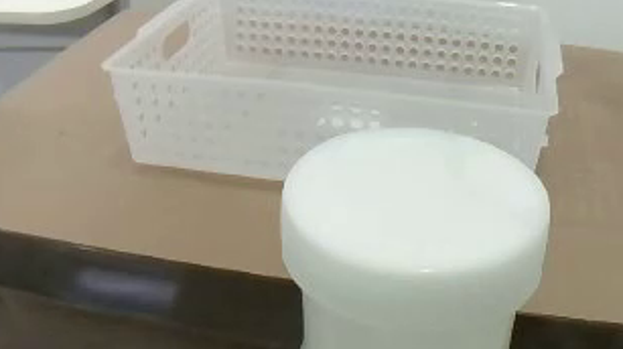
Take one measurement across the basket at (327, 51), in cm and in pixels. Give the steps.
Actual span: about 28.2 cm
Edges: (104, 67), (557, 100)
Apparent span = sqrt((557 - 104)^2 + (100 - 67)^2) = 454 px
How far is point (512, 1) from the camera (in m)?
1.474
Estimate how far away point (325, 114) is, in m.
0.434
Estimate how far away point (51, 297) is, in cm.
35.0
